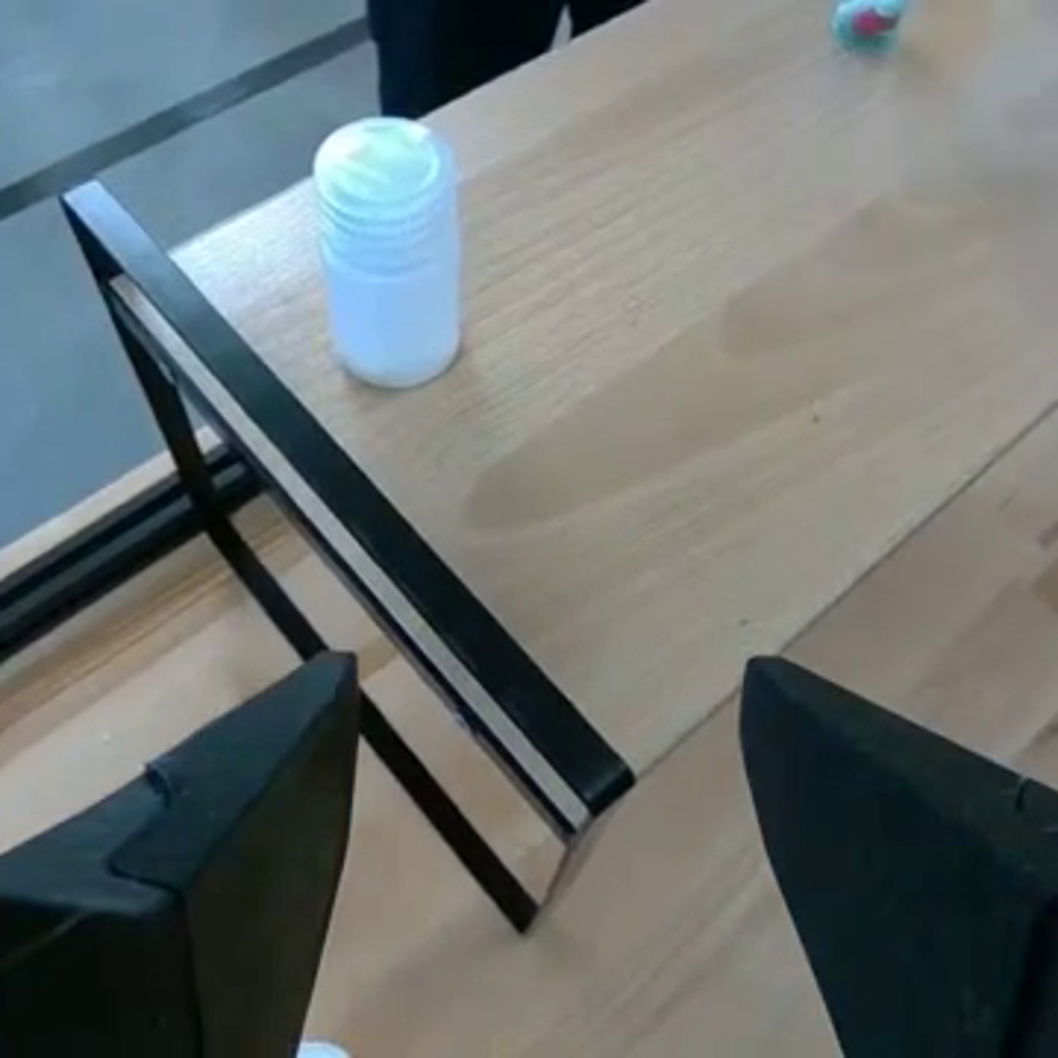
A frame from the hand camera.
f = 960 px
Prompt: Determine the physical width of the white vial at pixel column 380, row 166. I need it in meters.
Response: 0.033

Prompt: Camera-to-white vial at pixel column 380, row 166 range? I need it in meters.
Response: 0.212

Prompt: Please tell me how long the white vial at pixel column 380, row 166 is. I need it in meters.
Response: 0.064

